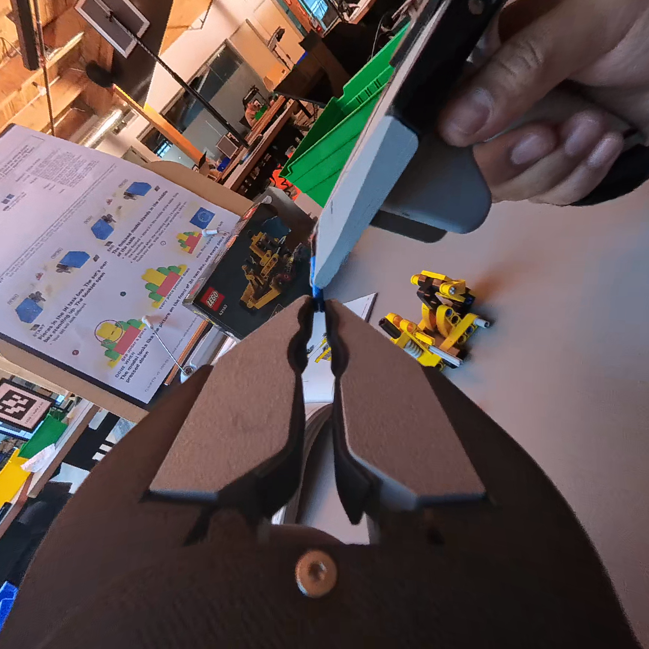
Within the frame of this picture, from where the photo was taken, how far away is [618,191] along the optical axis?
0.532 ft

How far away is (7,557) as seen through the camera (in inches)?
55.37

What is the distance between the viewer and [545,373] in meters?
0.181

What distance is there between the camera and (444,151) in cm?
13.6

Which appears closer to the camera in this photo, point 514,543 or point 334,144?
point 514,543

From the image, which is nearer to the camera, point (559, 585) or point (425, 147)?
point (559, 585)

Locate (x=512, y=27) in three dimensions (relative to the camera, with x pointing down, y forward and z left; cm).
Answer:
(-10.7, 12.8, -6.8)

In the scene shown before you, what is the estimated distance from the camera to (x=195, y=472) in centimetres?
6.7

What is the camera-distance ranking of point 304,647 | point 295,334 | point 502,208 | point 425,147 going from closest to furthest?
point 304,647, point 295,334, point 425,147, point 502,208

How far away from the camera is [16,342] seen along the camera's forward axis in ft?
1.263

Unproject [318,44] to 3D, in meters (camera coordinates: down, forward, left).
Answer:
(-0.848, 1.072, 0.019)

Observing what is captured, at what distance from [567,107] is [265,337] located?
0.153m

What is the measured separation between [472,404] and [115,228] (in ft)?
1.678

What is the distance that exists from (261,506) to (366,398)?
3.4cm

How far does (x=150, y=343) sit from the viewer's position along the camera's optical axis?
416mm

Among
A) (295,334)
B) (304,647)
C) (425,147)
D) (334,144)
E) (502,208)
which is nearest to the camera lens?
(304,647)

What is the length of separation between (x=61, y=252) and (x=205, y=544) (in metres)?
0.510

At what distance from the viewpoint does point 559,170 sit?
150 millimetres

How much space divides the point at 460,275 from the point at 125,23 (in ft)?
8.910

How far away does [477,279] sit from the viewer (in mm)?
257

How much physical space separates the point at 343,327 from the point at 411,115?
0.074m

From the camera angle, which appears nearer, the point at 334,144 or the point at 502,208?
the point at 502,208

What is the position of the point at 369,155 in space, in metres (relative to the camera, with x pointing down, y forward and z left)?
(-0.059, 0.123, -0.016)
